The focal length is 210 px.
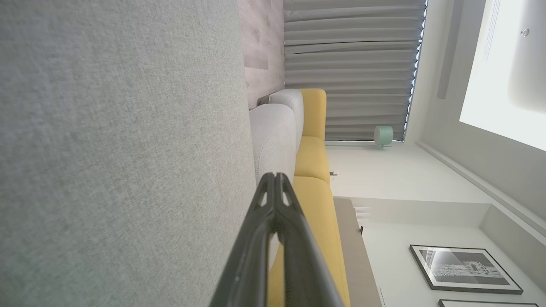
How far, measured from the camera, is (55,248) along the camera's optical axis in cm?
9.1

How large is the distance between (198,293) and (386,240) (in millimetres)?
2000

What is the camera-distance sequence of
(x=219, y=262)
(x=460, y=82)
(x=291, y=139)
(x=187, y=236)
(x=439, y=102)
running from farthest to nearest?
(x=439, y=102), (x=460, y=82), (x=291, y=139), (x=219, y=262), (x=187, y=236)

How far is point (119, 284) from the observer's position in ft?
0.40

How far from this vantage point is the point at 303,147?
2.38 m

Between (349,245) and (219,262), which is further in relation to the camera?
(349,245)

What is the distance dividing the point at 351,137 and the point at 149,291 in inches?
150.51

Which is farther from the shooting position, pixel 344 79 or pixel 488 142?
pixel 344 79

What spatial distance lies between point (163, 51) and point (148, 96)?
4.1 cm

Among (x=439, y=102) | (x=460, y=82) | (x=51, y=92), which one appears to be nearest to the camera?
(x=51, y=92)

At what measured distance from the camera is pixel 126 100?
12.5 cm

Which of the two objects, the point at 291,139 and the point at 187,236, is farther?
the point at 291,139

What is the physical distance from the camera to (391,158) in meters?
2.86

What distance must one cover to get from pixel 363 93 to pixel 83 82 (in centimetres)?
374.9

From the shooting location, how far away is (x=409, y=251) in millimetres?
1674

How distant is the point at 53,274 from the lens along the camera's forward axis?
0.09 metres

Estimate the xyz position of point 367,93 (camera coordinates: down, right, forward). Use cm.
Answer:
(-110.9, 152.9, 332.5)

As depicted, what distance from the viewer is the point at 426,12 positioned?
2.77m

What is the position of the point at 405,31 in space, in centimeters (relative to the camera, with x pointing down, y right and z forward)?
(-190.7, 193.2, 293.3)

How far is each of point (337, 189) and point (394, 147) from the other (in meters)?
1.81

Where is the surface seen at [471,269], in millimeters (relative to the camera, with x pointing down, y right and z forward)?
(790, 1459, 1446)

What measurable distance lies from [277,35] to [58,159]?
301.9 centimetres

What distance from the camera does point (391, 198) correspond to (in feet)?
6.39
